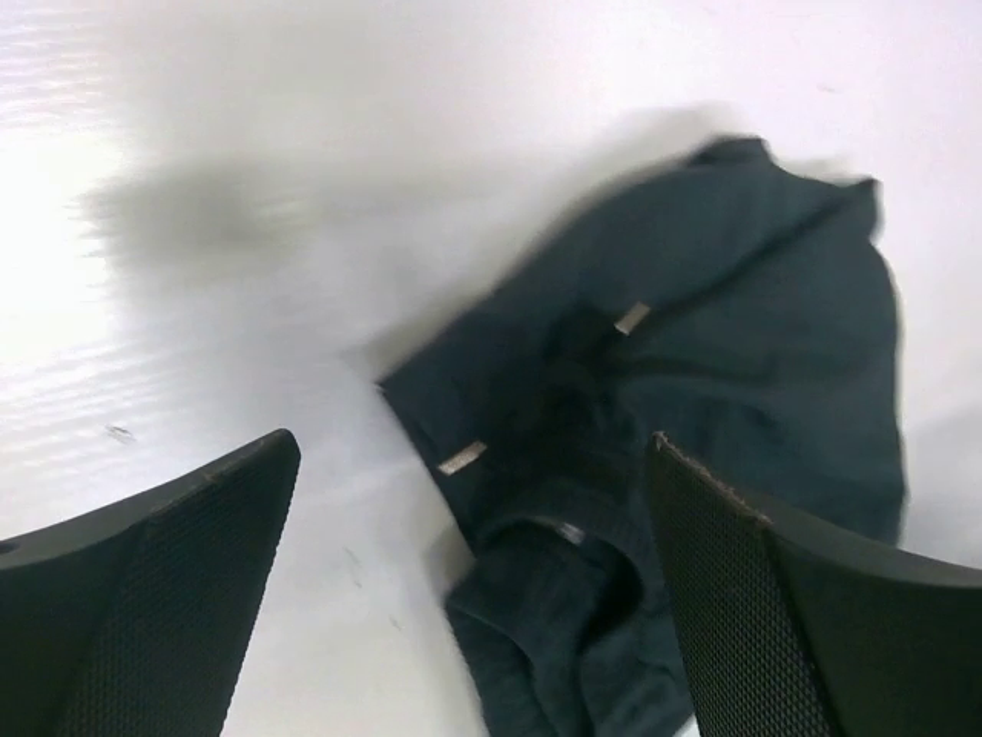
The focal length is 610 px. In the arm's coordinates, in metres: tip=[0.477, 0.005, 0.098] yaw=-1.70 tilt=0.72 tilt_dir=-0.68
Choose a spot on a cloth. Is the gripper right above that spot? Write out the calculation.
Cloth: at (761, 356)
Going straight down, the gripper lands at: (380, 358)
Error right in the picture: about 0.168 m
Error up in the picture: about -0.009 m
Picture right, in the arm's axes = (cos(yaw), sin(yaw)) = (cos(-1.70), sin(-1.70)) = (-0.129, -0.992)
Picture up, in the arm's axes = (-sin(yaw), cos(yaw)) = (0.992, -0.129)
Move = error right * picture right + error up * picture up = 0.168 * (-0.129, -0.992) + (-0.009) * (0.992, -0.129) = (-0.031, -0.165) m
Target = tip + move = (0.477, 0.005) + (-0.031, -0.165) = (0.446, -0.160) m
Length of the move = sqrt((-0.031)^2 + (-0.165)^2) = 0.168 m
Lined up (within 0.02 m)? 0.168 >= 0.02, so no
